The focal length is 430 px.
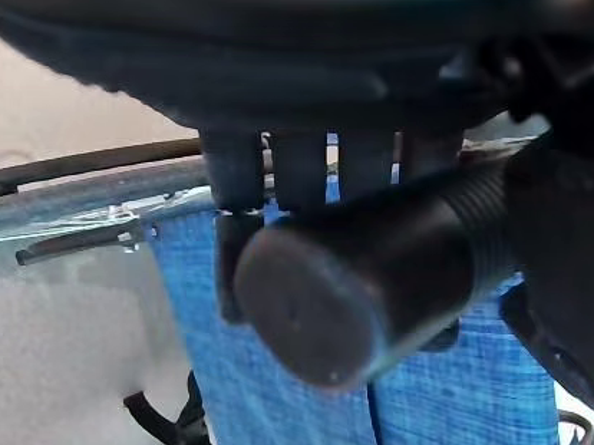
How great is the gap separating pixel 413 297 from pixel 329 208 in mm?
22

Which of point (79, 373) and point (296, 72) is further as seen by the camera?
point (79, 373)

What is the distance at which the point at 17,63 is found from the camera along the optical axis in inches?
29.52

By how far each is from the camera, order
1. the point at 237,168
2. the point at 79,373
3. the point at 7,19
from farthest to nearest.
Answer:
the point at 79,373
the point at 237,168
the point at 7,19

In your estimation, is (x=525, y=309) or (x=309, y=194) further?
(x=309, y=194)

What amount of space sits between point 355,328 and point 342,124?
3.3 cm

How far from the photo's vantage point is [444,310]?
74mm

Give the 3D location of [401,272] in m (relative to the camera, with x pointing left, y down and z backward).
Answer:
(-0.017, 0.008, -0.070)

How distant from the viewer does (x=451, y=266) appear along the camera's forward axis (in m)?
0.07

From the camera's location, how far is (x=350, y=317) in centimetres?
7.1

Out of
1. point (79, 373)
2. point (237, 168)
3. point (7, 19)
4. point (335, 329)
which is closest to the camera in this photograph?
point (7, 19)

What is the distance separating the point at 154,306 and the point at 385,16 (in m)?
0.85

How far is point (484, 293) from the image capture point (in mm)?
76

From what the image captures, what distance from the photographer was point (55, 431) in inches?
27.08

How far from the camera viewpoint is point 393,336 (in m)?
0.07

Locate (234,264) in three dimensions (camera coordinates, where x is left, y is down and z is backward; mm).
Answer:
(18, 12, -126)

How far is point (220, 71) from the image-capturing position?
5.9 cm

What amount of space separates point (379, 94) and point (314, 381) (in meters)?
0.05

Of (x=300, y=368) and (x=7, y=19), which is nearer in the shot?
(x=7, y=19)

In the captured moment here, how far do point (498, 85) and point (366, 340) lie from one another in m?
0.04

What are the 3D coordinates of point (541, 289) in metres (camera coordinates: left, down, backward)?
(-0.036, 0.010, -0.060)

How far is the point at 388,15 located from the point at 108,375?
2.731ft

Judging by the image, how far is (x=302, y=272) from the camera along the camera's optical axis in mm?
76
